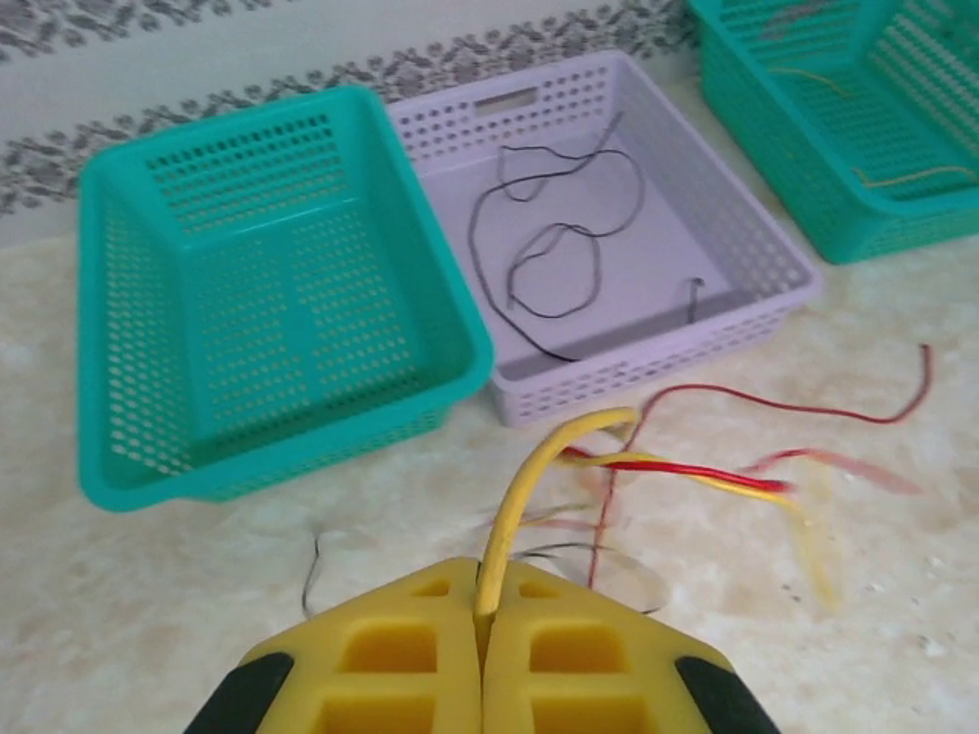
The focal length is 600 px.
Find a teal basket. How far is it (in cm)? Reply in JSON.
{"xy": [280, 324], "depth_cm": 53.5}
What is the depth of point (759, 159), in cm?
59.0
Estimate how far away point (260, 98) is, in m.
0.57
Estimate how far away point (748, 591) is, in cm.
39.9
